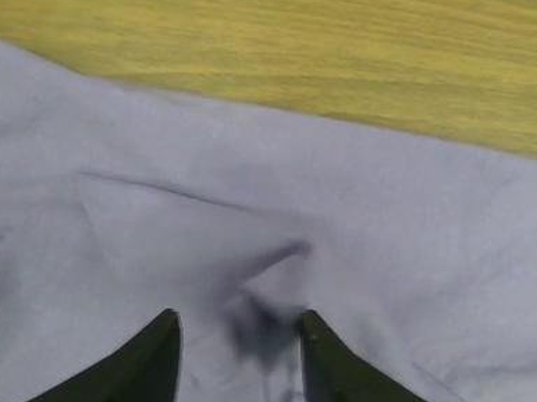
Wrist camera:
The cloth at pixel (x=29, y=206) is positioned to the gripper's left.
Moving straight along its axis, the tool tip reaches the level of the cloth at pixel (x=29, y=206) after 6.0 cm.
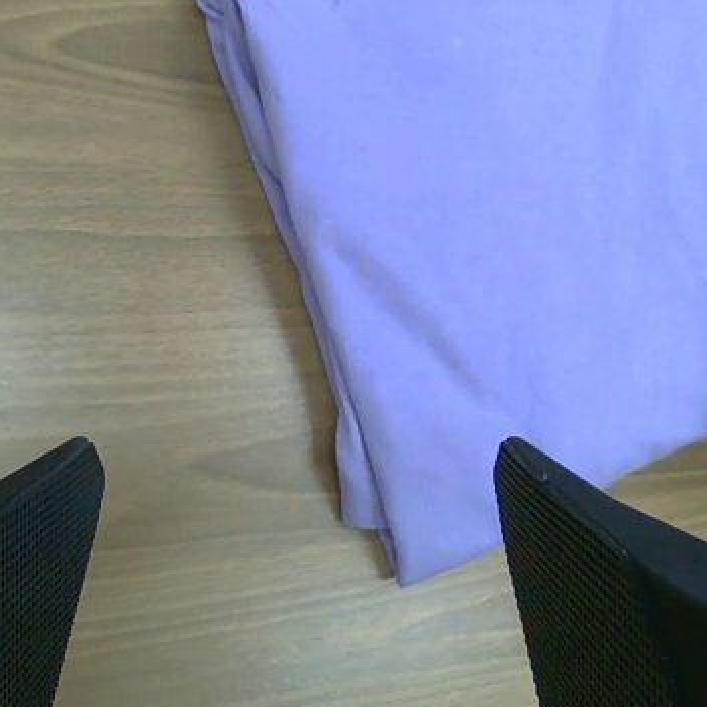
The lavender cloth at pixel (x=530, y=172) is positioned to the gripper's right.
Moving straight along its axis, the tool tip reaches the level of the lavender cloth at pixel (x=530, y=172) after 16.4 cm.
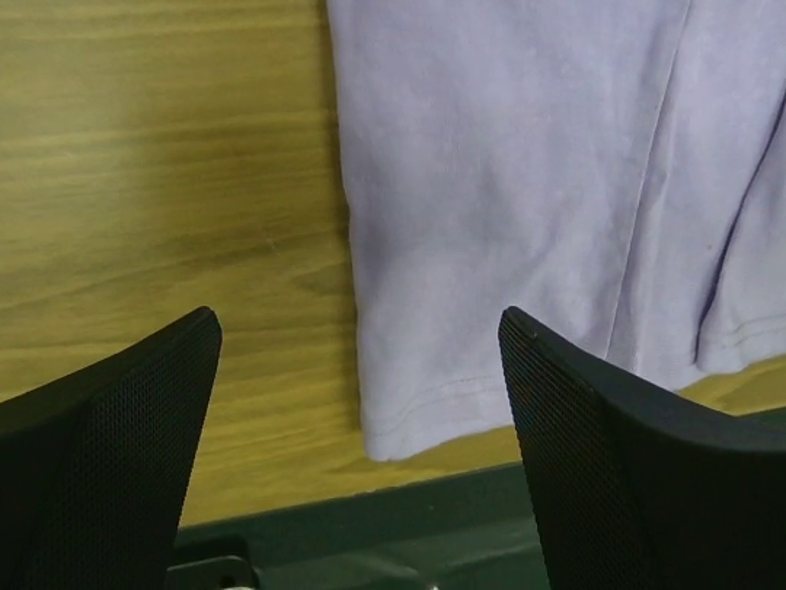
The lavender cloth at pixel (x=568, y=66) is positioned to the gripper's right.
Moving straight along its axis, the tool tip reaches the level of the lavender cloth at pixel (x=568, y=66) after 7.6 cm.
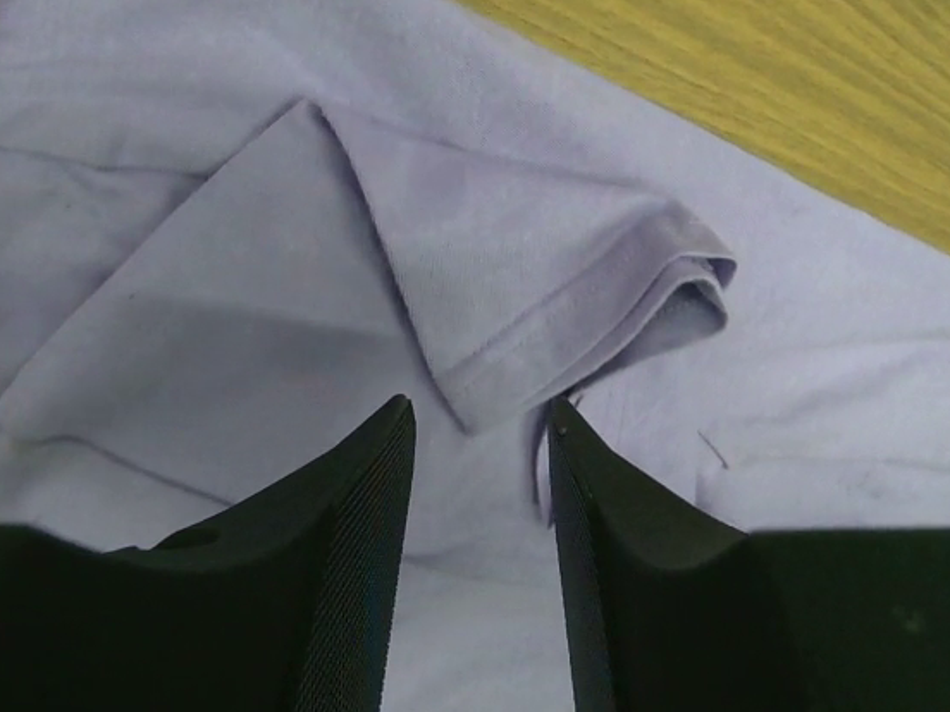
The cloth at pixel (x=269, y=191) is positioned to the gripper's left.
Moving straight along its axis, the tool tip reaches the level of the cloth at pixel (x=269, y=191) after 3.8 cm.
